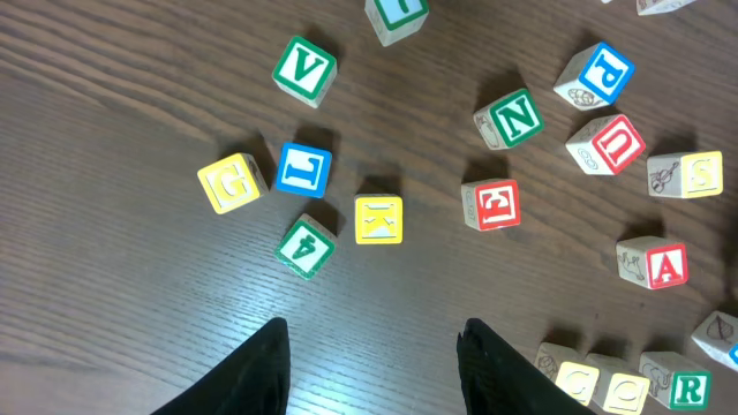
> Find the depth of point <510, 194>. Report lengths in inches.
Around 9.7 in.
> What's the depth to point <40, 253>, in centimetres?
That's 25.7 cm.
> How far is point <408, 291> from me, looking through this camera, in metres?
Around 0.279 m.
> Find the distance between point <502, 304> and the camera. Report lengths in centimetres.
It's 28.6 cm away.
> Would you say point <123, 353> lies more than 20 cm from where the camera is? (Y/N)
Y
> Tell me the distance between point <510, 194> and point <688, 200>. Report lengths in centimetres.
16.2 cm or so.
